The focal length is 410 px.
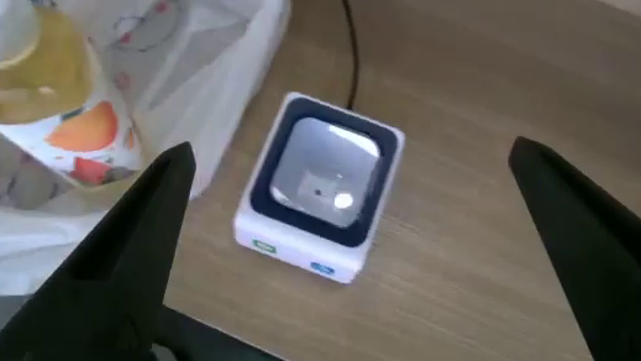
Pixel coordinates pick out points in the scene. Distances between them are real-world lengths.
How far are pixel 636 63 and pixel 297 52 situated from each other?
366 millimetres

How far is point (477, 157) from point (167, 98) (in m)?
0.28

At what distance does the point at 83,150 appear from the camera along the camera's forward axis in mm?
251

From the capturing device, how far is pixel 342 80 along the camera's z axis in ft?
1.25

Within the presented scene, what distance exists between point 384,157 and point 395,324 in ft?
0.42

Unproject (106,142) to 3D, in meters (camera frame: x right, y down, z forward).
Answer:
(-0.138, -0.025, 0.260)

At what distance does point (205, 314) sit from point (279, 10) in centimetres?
24.9

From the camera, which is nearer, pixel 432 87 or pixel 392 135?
pixel 392 135

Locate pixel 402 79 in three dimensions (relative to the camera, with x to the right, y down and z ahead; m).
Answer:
(0.079, -0.098, 0.391)

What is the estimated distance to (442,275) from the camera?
32.8 cm

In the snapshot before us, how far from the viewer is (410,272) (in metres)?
0.33

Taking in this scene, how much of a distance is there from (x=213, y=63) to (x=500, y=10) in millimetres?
316

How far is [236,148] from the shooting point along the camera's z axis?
346mm

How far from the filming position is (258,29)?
0.34 metres

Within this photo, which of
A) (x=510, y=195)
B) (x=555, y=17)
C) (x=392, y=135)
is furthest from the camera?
(x=555, y=17)

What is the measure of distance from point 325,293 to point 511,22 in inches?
13.80

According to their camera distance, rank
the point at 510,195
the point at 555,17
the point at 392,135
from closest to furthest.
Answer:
the point at 392,135 → the point at 510,195 → the point at 555,17

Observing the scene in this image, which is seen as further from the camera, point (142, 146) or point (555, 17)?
point (555, 17)

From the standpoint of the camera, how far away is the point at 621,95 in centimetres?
41.5

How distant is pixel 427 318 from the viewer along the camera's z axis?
31.6 cm

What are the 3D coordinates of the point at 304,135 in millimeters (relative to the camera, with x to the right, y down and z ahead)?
(-11, -32, 286)

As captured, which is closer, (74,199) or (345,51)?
(74,199)

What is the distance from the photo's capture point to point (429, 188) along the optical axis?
1.157ft
